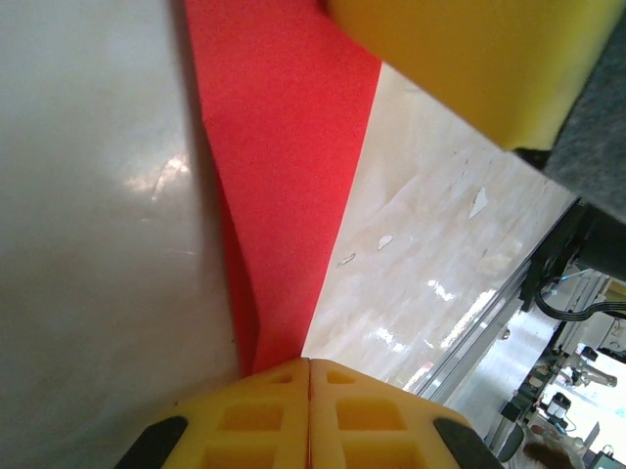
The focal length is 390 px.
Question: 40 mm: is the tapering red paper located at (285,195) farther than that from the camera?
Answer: Yes

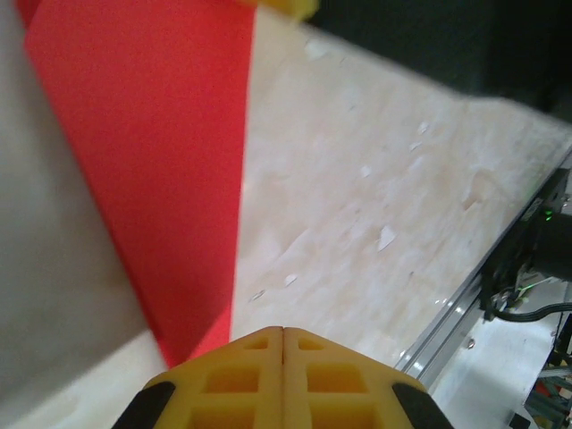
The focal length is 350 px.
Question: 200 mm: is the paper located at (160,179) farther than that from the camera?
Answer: No

